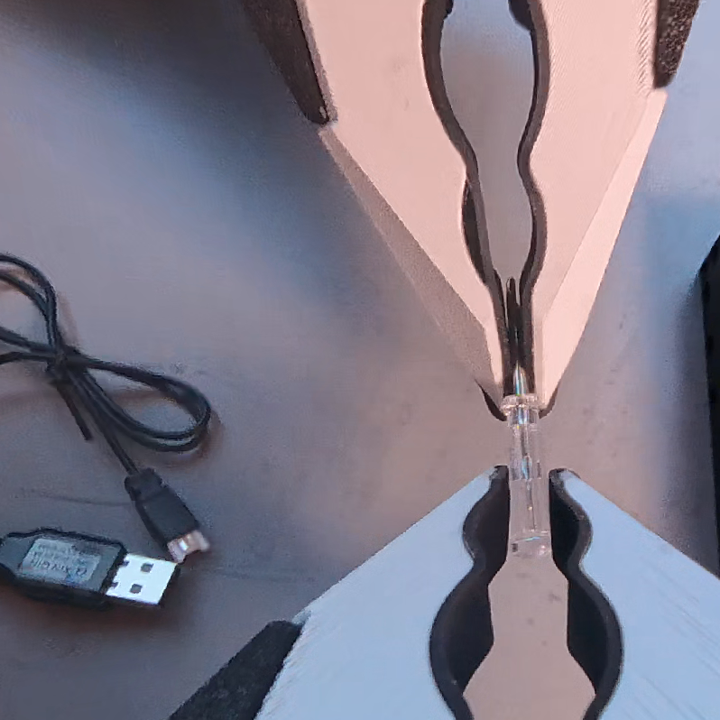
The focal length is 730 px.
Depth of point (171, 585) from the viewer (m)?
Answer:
Maybe 0.193 metres.
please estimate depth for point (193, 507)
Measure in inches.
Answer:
I'd estimate 7.9 inches.
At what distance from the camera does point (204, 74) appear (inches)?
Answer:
Point (204, 74) sits about 10.1 inches away.
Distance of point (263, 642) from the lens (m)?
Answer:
It's roughly 0.091 metres from the lens.
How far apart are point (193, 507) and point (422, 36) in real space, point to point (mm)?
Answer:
It comes to 123 millimetres.
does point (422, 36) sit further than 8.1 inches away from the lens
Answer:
No
